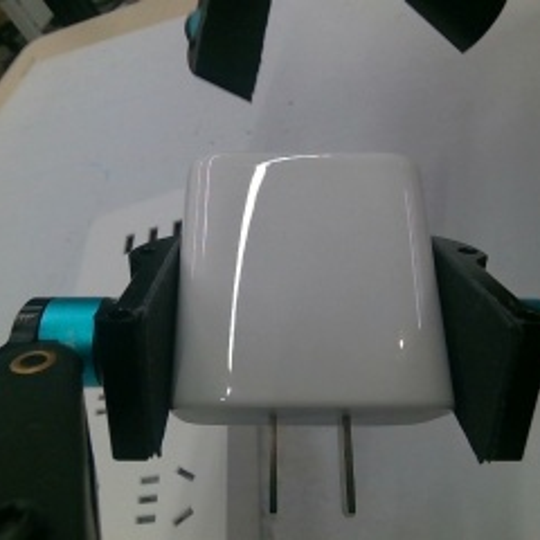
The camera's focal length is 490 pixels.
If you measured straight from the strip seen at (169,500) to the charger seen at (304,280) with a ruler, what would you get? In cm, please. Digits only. 11.5
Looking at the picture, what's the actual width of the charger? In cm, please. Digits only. 4.8
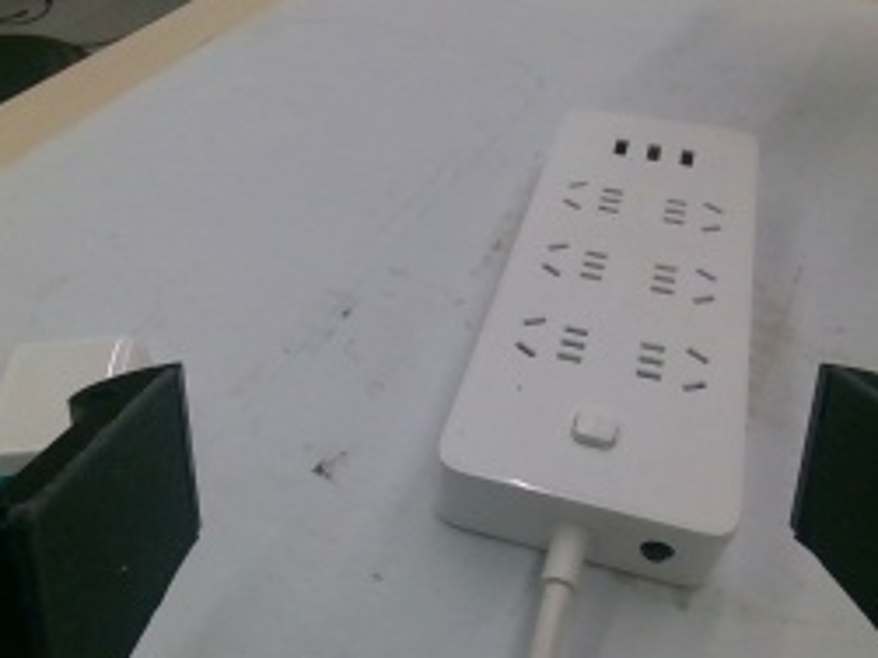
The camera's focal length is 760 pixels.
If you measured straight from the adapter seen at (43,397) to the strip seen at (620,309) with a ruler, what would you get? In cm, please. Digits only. 20.1
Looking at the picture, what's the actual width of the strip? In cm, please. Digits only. 8.8
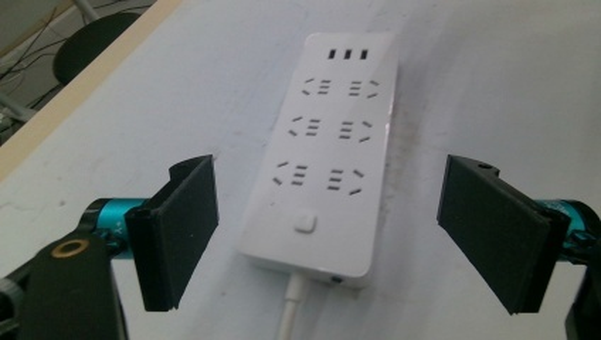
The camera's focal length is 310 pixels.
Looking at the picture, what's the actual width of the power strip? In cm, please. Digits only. 8.8
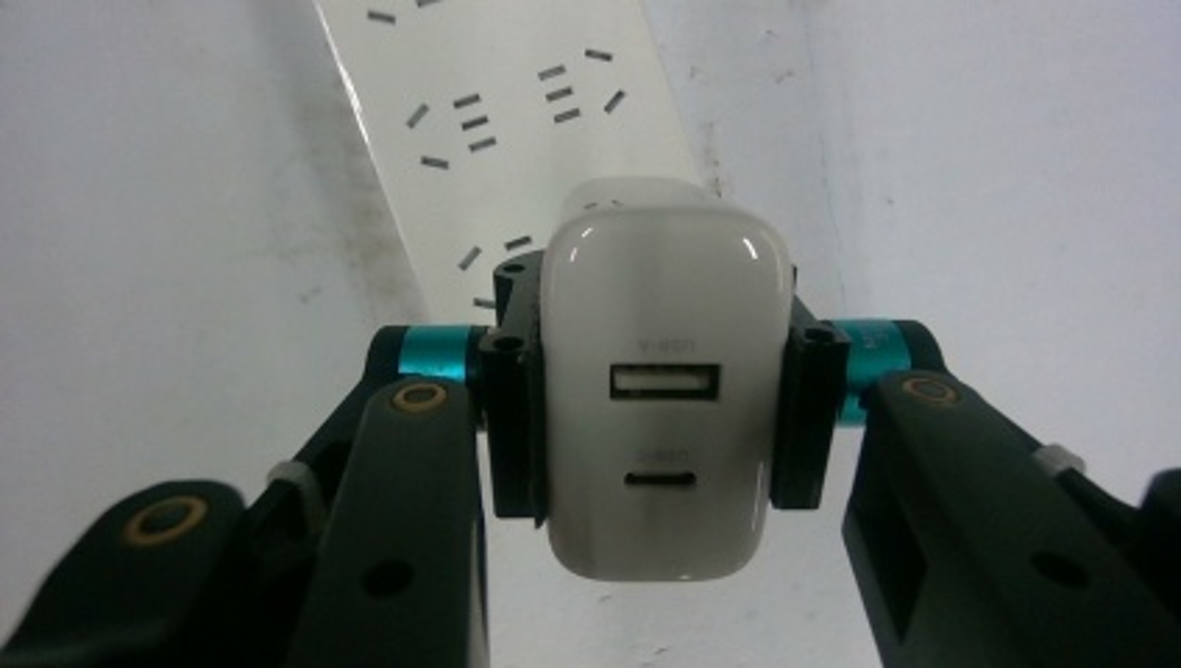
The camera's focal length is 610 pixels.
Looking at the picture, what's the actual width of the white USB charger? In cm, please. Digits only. 3.3
